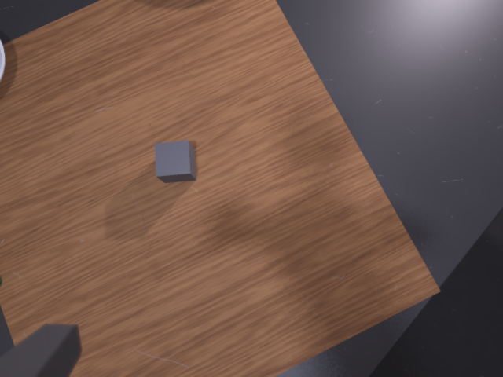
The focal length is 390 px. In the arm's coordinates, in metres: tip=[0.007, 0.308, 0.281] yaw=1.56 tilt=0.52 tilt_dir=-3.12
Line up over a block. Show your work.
Block: pixel (175, 162)
Spot straight below the gripper: (274, 280)
Offset right in the picture ≈ -0.092 m
Offset up in the picture ≈ 0.105 m
Picture right, in the arm's axes = (cos(yaw), sin(yaw)) = (cos(1.56), sin(1.56)) = (0.011, 1.000)
Picture up, in the arm's axes = (-sin(yaw), cos(yaw)) = (-1.000, 0.011)
Move = offset right × picture right + offset up × picture up = -0.092 × (0.011, 1.000) + 0.105 × (-1.000, 0.011) = (-0.106, -0.091) m
New position = tip + move = (0.007, 0.308) + (-0.106, -0.091) = (-0.099, 0.217) m
Distance to move = √((-0.106)² + (-0.091)²) = 0.140 m
Already lined up (within 0.02 m)? 0.140 ≥ 0.02, so no
